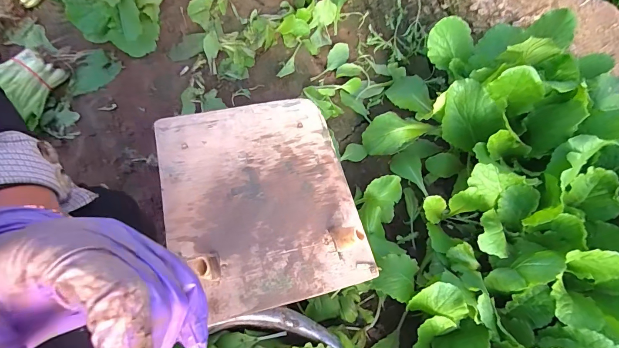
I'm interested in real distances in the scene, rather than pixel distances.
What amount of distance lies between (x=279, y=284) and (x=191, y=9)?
771mm

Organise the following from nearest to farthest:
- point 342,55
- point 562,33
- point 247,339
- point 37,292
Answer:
point 37,292 < point 247,339 < point 562,33 < point 342,55

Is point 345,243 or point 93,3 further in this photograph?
point 93,3

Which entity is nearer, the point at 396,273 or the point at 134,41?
the point at 396,273

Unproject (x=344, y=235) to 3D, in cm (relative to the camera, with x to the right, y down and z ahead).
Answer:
(4.6, 8.3, 45.8)

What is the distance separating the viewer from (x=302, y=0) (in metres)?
0.861

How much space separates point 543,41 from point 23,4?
3.896ft

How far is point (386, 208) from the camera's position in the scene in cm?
62.5

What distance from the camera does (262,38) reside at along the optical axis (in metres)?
0.834

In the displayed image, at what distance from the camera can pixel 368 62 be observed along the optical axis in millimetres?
840

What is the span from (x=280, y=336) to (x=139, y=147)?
0.495m

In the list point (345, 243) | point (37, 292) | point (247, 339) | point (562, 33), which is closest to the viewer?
point (37, 292)

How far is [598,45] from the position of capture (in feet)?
2.333

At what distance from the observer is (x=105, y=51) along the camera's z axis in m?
0.836

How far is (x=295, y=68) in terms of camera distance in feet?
2.737

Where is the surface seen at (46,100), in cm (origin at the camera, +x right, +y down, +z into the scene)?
(-59.6, -16.6, 77.9)

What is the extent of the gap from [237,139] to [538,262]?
0.494m

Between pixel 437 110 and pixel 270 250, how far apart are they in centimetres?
38.2

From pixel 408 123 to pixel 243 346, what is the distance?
1.645 ft

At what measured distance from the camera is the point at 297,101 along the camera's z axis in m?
0.586

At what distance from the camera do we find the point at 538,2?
74.0cm

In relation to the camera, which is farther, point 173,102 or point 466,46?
point 173,102

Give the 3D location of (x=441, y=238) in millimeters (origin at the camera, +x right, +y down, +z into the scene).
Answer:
(225, 110, 587)
